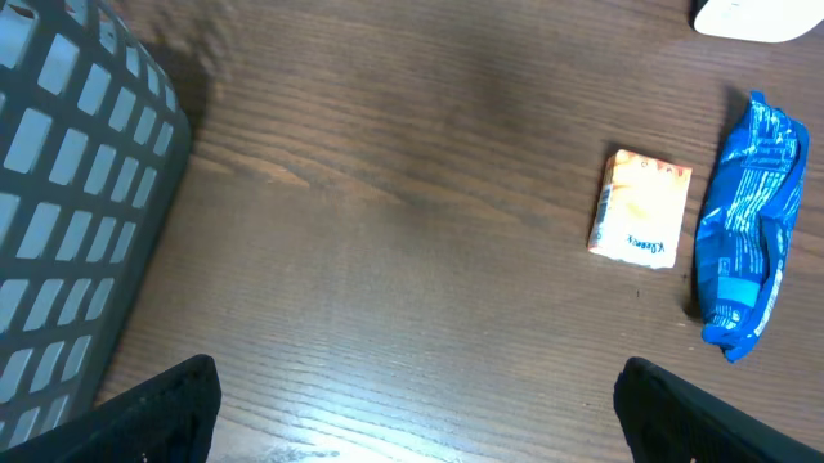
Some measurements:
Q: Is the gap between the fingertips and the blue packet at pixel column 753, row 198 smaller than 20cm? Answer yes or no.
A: No.
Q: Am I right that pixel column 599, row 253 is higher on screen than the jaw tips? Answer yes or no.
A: Yes.
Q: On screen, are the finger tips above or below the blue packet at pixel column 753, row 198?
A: Below.
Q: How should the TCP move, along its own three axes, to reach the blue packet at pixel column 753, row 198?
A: 24.6cm to the right, then 3.8cm down, then 21.1cm forward.
